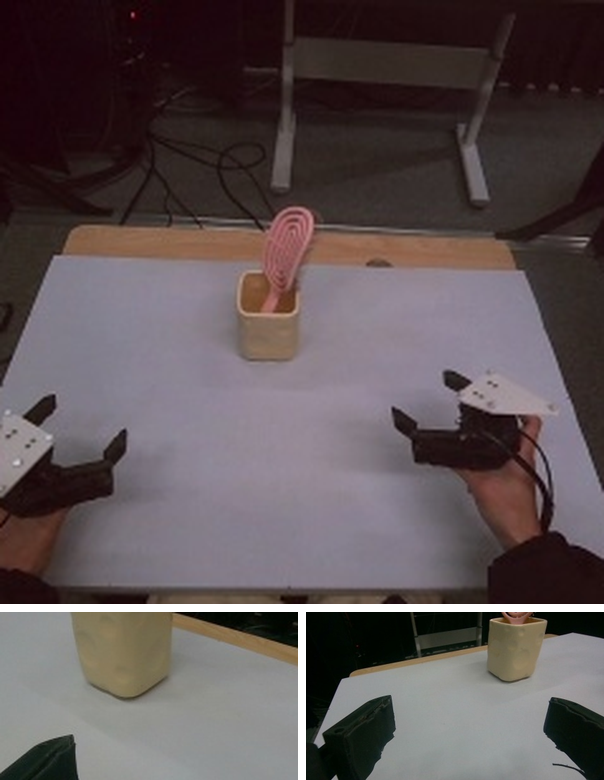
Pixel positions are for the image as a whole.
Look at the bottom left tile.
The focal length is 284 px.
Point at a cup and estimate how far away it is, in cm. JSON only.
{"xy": [121, 634], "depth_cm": 25.1}
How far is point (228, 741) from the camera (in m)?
0.26
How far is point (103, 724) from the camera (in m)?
0.28
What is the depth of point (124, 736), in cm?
26.7
